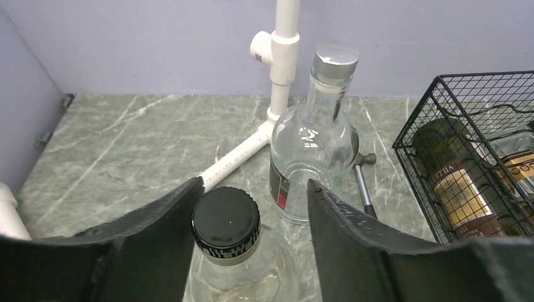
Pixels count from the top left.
To crop this photo so the dark bottle located at column 462, row 177 stays in but the hammer located at column 368, row 158 is cut off, which side should I trim from, right or left? Answer: left
Would the hammer located at column 368, row 158 get closer to the centre if the camera's view shifted right? Answer: yes
Which direction, left or right, in the camera's frame, would you tell someone to slide the dark bottle located at column 462, row 177 so it sits level with the gripper side to side? Answer: left
